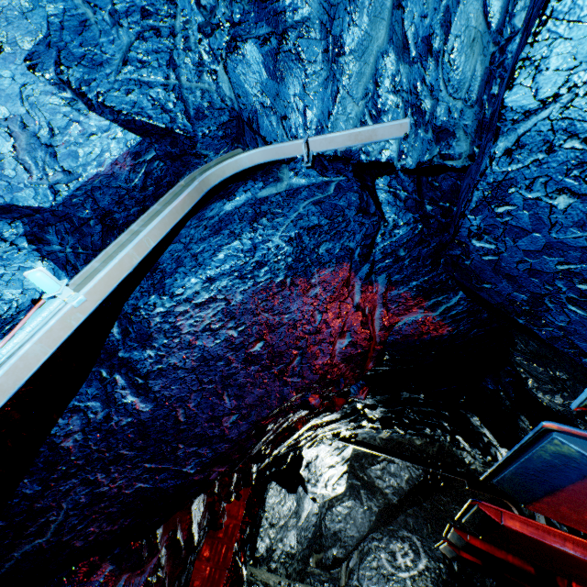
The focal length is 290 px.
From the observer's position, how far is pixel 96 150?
211 centimetres

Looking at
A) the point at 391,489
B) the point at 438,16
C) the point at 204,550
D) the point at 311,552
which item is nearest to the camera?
the point at 438,16

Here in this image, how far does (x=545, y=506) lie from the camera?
2916 mm

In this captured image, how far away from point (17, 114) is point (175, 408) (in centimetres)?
225

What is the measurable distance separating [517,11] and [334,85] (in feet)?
3.66

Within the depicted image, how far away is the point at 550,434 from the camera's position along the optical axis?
225 cm

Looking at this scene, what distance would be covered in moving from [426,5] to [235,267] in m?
1.94

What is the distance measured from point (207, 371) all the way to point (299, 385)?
81 cm

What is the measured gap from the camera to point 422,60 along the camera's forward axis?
1.83m

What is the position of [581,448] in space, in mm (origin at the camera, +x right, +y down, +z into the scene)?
(2079, 1120, 2115)

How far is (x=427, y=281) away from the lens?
2.56 m

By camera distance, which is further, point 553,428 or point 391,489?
point 391,489

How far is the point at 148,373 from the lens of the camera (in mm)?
2135

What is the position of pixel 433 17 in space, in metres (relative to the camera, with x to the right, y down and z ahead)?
(0.82, -1.62, 1.72)

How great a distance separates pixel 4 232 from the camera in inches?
72.9

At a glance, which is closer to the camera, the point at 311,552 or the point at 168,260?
the point at 168,260

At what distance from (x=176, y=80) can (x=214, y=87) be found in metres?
0.28

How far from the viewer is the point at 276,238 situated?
2.12m

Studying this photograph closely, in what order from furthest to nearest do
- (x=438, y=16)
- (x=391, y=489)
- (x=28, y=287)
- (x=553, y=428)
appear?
1. (x=391, y=489)
2. (x=553, y=428)
3. (x=28, y=287)
4. (x=438, y=16)

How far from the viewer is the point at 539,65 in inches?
39.5

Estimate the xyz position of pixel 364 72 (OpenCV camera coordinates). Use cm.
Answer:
(50, -154, 205)

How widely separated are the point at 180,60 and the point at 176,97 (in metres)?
0.25
